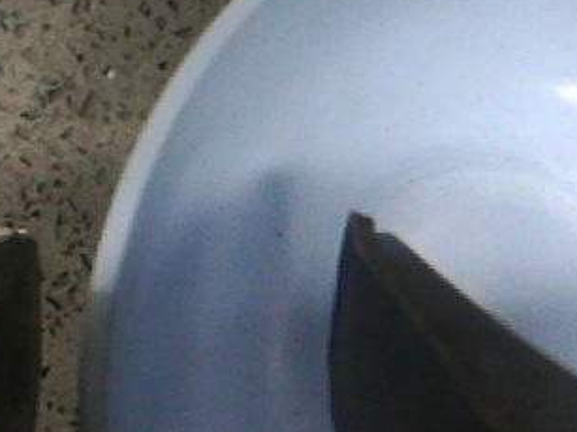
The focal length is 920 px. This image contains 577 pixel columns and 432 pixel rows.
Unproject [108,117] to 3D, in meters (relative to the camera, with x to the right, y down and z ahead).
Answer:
(-0.031, -0.017, 0.155)

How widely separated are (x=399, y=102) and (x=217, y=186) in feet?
0.127

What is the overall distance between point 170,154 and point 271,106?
0.094ft

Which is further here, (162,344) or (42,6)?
(42,6)

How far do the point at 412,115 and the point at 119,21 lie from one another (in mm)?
52

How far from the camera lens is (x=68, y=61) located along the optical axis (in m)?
0.154

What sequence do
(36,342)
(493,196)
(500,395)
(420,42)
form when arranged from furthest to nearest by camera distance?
(493,196) > (420,42) > (36,342) > (500,395)

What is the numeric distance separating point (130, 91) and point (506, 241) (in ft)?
0.230

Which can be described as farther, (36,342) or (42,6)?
(42,6)

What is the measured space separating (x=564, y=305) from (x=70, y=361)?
3.35 inches

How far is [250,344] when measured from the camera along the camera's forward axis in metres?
0.147

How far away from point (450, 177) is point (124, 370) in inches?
3.01

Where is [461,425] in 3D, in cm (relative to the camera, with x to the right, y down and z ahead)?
(1.5, 1.8, 8.8)

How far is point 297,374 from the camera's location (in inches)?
6.01

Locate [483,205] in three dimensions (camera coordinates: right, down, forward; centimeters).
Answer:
(3.4, -0.2, 16.6)

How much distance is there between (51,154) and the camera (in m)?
0.153

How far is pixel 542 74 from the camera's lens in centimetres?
15.5

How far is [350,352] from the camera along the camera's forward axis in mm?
118

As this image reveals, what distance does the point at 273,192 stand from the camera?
0.471 feet

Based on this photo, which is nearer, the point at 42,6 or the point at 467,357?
the point at 467,357

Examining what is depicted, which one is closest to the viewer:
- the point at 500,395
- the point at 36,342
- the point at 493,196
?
the point at 500,395

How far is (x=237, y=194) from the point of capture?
0.444ft

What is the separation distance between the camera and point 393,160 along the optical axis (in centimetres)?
16.0
